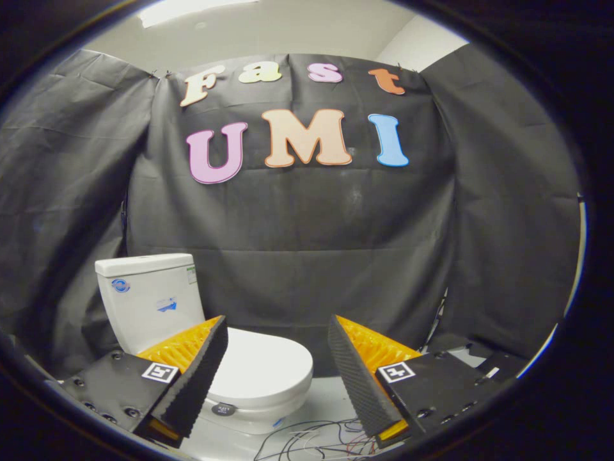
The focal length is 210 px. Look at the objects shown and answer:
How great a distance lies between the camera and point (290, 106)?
2.348 ft

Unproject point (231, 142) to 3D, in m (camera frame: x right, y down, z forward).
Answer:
(-0.291, -0.407, 0.728)

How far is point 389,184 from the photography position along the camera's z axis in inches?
30.07

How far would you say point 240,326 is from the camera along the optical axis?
2.557 ft

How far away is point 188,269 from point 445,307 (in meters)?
1.126

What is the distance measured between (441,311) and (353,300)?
506mm

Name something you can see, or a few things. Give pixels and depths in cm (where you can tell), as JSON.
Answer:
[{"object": "toilet", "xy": [151, 301], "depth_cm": 43.9}, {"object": "lid", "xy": [260, 368], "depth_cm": 35.5}, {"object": "floor", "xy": [327, 397]}]

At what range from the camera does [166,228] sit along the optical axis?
76.1 cm

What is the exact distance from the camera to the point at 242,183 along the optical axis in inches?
29.66

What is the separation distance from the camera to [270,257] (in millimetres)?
782

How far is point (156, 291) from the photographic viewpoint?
462mm

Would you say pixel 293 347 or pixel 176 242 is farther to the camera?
pixel 176 242

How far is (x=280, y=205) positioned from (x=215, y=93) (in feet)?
2.321

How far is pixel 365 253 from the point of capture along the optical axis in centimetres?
79.3

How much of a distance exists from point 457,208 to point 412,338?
28.54 inches

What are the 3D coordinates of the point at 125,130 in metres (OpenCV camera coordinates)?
(-0.817, -0.556, 0.575)
